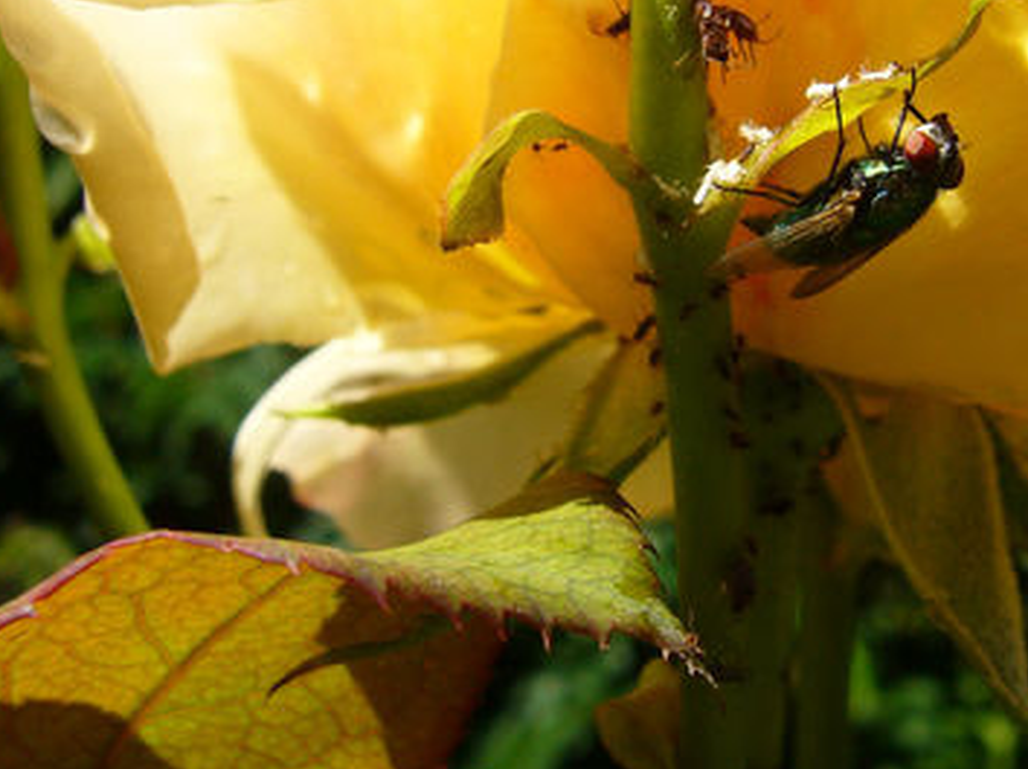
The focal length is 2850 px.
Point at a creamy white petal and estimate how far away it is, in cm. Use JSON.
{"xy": [271, 73], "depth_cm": 10.3}
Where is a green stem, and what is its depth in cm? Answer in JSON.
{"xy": [1, 68], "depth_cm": 10.7}
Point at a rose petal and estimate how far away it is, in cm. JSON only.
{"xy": [1017, 97], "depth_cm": 9.3}
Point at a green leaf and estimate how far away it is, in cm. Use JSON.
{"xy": [904, 76], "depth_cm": 9.0}
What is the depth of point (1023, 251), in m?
0.096
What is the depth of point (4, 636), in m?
0.081
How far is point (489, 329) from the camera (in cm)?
11.2
